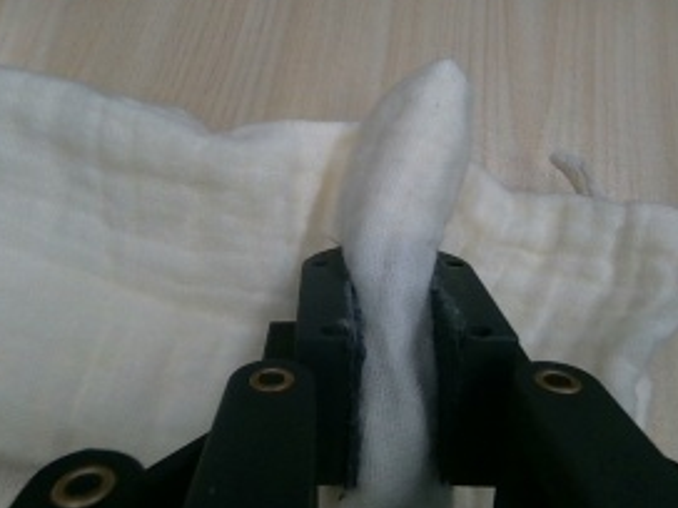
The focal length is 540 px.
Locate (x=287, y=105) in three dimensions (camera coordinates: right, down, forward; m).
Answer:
(-0.013, -0.037, 0.136)

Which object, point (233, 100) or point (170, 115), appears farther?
point (233, 100)

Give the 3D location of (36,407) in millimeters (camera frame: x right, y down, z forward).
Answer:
(-48, 24, 84)

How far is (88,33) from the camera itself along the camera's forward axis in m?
0.139

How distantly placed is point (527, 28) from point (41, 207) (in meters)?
0.135

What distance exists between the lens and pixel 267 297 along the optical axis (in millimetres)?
96

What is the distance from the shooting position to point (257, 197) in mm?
104

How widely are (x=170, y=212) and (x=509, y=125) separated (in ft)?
0.296

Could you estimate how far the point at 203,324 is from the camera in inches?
3.66

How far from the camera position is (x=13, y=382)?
3.37 inches

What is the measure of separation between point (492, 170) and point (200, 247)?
6.9cm

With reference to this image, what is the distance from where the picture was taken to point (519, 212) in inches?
4.38

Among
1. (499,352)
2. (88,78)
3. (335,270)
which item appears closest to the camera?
(499,352)

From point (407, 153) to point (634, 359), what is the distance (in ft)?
0.192

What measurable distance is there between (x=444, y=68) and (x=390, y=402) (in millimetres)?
79

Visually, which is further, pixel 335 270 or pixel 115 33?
pixel 115 33

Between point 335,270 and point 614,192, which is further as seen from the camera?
point 614,192

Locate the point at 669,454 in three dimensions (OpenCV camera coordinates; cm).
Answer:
(6.6, 4.0, 10.8)

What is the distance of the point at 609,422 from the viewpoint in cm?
6.1

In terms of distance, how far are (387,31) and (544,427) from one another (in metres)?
0.120

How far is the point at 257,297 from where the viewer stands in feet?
0.314

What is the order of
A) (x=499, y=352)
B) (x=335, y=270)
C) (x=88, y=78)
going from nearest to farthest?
(x=499, y=352)
(x=335, y=270)
(x=88, y=78)

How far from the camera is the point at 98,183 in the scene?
0.327 ft
